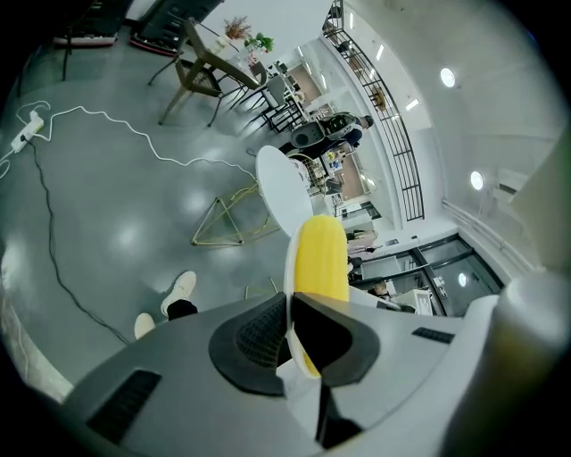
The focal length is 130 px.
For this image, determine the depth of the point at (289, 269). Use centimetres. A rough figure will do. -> 11 centimetres
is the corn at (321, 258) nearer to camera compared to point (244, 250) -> yes
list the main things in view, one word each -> Gripper, corn, table, chairs, cable, shoes, railing, lights, plants
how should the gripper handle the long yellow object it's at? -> Grip gently around its sides, don't squeeze hard
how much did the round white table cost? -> Can't tell from the photo
